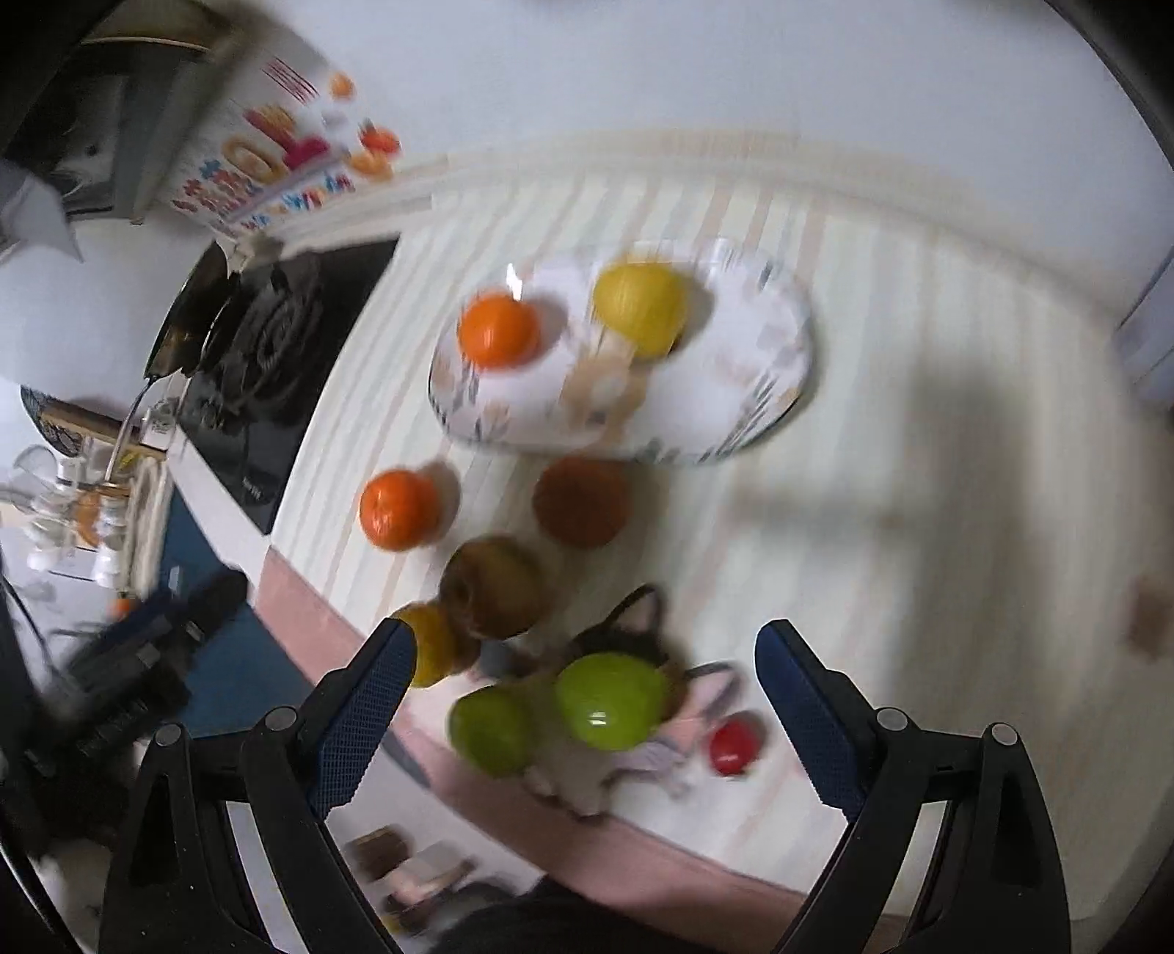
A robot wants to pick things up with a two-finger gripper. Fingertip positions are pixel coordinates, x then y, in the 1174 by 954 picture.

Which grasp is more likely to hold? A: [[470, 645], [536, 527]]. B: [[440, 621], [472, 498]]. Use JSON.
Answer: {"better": "A", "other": "slips"}

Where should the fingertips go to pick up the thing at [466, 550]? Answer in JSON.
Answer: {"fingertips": [[499, 654], [506, 520]]}

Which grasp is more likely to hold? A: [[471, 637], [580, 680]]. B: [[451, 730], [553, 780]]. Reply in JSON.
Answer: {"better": "B", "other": "misses"}

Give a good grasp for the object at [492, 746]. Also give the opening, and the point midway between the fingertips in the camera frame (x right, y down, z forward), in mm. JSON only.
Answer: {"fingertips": [[478, 674], [531, 782]], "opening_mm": 81, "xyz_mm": [-52, 149, 265]}

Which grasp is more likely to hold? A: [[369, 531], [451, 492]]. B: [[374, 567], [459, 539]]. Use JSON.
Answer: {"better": "A", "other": "slips"}

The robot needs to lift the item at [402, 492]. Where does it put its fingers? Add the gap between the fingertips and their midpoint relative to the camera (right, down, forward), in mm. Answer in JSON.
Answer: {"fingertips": [[395, 567], [420, 461]], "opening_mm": 83, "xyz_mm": [-134, 11, 326]}

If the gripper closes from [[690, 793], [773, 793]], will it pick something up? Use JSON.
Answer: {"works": false, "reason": "misses"}

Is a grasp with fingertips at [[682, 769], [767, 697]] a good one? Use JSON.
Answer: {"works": true}

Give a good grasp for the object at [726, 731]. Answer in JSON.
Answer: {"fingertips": [[691, 738], [775, 750]]}

